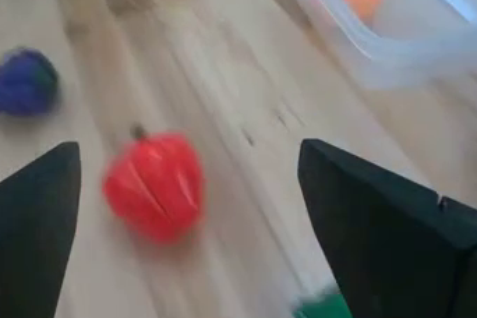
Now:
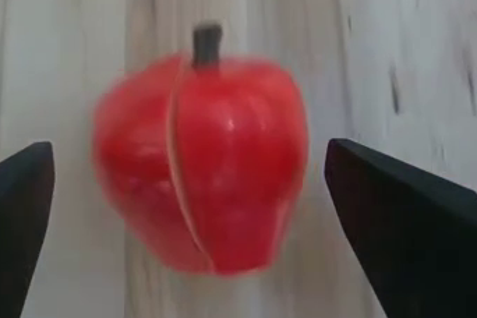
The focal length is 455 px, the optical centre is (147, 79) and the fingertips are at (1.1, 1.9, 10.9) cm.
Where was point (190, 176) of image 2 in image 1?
[147, 181]
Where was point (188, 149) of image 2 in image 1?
[142, 171]
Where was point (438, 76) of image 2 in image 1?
[265, 122]
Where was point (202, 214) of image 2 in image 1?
[159, 197]
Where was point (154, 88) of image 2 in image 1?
[121, 160]
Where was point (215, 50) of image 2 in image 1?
[142, 134]
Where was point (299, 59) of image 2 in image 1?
[194, 136]
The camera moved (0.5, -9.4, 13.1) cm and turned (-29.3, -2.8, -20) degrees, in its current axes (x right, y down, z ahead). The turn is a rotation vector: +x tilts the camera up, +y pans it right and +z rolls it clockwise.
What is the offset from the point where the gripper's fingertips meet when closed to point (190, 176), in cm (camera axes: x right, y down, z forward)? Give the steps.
Match in image 1: (147, 181)
Lens distortion: small
Corrected for the turn = (147, 181) rotated by (29.3, 2.8, 20) degrees = (176, -55)
Disparity in y = -55 - 176 = -231 px
Pixels from centre = -55 - 79 = -134 px
Depth = (focal length × move down - pixels from centre × move ahead) / disparity = (455 × (-9.4) - (-134) × 13.1) / (-231) = (-4277 - (-1755.4)) / (-231) = -2521.6 / (-231) = 10.9 cm
Right of the camera = (x - centre x) × depth / focal length = (190 - 147) × 10.9 / 455 = 1.0 cm
Down from the camera = (y - centre y) × depth / focal length = (176 - 79) × 10.9 / 455 = 2.3 cm
Offset = (right, down, depth) - fingertips = (1.0, 2.3, 10.9) - (1.1, 1.9, 10.9) = (-0.1, 0.4, 0.0) cm
Between the fingers? yes
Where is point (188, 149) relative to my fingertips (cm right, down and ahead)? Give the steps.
Match in image 1: (142, 171)
Lens distortion: small
Corrected for the turn = (142, 171) rotated by (29.3, 2.8, 20) degrees = (174, -66)
Disparity in y = -66 - 149 = -215 px
Pixels from centre = -66 - 79 = -145 px
Depth = (focal length × move down - pixels from centre × move ahead) / disparity = (455 × (-9.4) - (-145) × 13.1) / (-215) = (-4277 - (-1899.5)) / (-215) = -2377.5 / (-215) = 11.1 cm
Right of the camera = (x - centre x) × depth / focal length = (188 - 147) × 11.1 / 455 = 1.0 cm
Down from the camera = (y - centre y) × depth / focal length = (149 - 79) × 11.1 / 455 = 1.7 cm
Offset = (right, down, depth) - fingertips = (1.0, 1.7, 11.1) - (1.1, 1.9, 10.9) = (-0.1, -0.2, 0.2) cm
Between the fingers? yes
